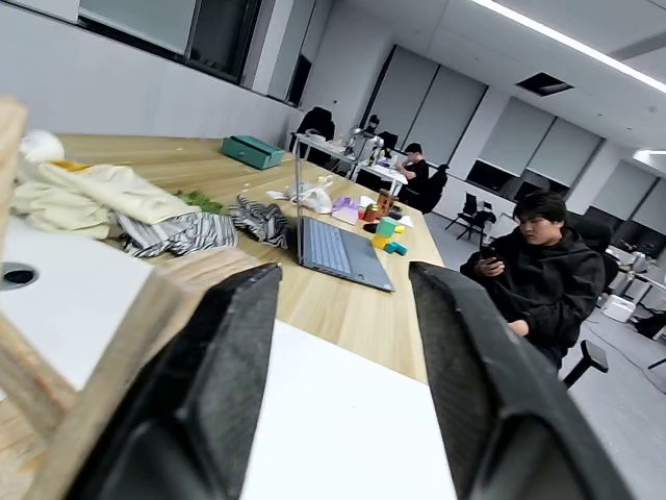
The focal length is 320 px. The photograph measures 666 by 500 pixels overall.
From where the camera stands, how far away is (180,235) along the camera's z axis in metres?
0.576

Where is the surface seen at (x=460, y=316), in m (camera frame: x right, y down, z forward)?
(0.025, 0.012, 0.067)

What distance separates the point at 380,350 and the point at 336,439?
0.738 ft

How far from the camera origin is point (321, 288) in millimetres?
666

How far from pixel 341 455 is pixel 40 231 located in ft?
1.687

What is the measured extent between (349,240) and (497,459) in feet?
3.106

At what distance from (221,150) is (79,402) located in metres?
1.437

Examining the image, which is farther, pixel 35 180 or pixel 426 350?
pixel 35 180

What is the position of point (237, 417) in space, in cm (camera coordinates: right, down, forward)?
(-2.2, 3.3, 6.7)

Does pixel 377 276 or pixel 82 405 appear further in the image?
pixel 377 276

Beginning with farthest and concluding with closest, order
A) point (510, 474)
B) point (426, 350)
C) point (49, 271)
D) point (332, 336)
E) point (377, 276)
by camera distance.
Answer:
point (377, 276) > point (332, 336) > point (49, 271) > point (426, 350) > point (510, 474)

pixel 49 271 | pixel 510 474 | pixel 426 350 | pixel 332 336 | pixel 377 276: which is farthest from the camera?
pixel 377 276

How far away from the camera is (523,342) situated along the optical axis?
2.49 inches

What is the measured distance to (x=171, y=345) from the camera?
62mm

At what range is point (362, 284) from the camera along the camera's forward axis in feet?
2.495

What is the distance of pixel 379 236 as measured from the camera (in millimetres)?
1076

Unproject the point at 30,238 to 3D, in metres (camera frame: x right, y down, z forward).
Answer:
(-0.430, -0.029, 0.436)

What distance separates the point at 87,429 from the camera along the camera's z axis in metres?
0.082

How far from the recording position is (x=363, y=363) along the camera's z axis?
49.1 centimetres

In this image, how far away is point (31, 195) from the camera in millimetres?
451

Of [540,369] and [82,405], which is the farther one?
[82,405]

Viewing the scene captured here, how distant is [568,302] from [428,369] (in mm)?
1461

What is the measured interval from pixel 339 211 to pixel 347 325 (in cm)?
69.6
